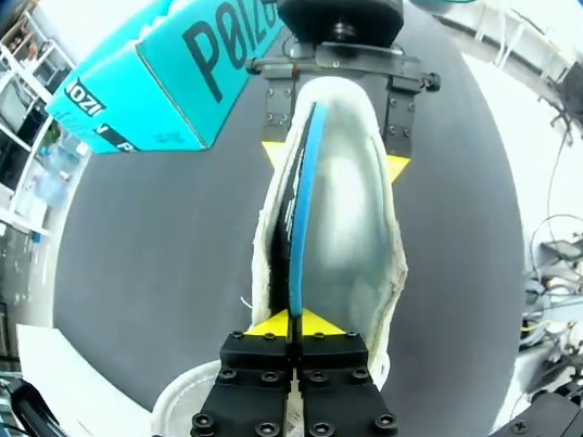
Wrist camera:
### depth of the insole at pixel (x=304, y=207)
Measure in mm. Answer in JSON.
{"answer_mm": 107}

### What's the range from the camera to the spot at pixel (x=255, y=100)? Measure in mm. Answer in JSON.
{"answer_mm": 271}

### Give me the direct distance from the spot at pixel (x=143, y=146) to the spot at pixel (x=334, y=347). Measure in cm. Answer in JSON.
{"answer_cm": 32.5}

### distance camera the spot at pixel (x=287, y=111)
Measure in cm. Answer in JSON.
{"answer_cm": 15.9}

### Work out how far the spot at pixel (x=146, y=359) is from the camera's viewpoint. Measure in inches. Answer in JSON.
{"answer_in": 7.1}

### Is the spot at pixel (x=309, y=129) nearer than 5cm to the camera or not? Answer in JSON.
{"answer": false}

